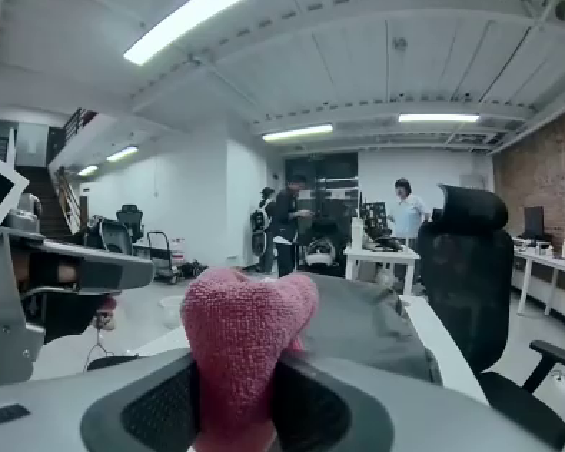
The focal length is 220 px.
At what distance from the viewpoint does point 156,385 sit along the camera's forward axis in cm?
5.6

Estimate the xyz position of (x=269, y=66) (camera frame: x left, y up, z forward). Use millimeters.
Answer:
(87, 1965, 2382)

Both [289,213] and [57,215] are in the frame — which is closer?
[289,213]

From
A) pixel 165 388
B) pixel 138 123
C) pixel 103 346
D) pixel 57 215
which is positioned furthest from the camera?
pixel 57 215

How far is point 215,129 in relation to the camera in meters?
3.51

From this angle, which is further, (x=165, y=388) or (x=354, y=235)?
(x=354, y=235)

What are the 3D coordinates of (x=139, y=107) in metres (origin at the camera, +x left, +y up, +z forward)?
(1.972, 1.769, 2.508)

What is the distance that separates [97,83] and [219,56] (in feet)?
5.81

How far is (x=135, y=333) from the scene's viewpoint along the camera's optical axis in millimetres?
1511

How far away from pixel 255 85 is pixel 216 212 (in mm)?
2045

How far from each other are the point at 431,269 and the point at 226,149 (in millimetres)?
3416

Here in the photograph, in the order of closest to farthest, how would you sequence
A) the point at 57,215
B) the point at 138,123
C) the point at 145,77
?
the point at 145,77 → the point at 138,123 → the point at 57,215

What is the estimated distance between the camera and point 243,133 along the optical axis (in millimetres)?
3890

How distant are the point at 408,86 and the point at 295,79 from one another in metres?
1.59

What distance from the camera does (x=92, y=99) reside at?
210.6 centimetres

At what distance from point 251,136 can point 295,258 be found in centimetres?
273.7

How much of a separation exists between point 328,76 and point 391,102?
4.012ft

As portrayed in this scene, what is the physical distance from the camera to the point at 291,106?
3.45 metres

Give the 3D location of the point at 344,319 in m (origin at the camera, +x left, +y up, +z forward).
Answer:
(-0.125, -0.180, 0.403)

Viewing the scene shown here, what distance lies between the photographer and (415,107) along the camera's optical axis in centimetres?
302.7

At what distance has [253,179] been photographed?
4.23m

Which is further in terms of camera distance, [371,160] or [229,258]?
[371,160]

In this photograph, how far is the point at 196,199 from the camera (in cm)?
364.2
